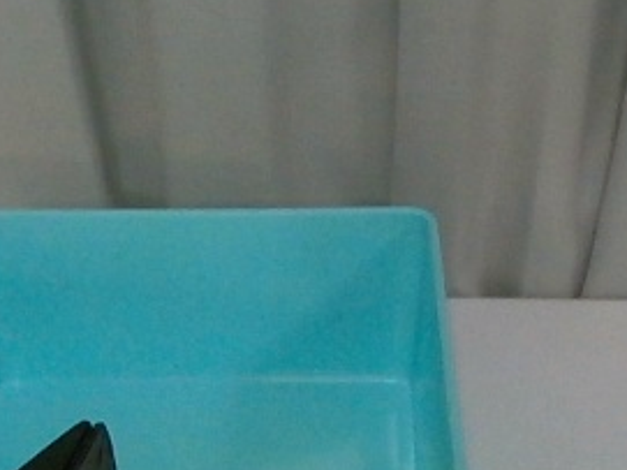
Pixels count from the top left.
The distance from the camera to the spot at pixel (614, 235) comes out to 0.524 metres.
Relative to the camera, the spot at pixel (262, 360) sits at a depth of 0.495 metres.
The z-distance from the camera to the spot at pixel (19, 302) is 0.484 metres.
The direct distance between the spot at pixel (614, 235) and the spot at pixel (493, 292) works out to 0.082 metres.
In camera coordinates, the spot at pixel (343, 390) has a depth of 0.489 metres.
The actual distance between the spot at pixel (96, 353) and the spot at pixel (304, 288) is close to 0.118 metres.
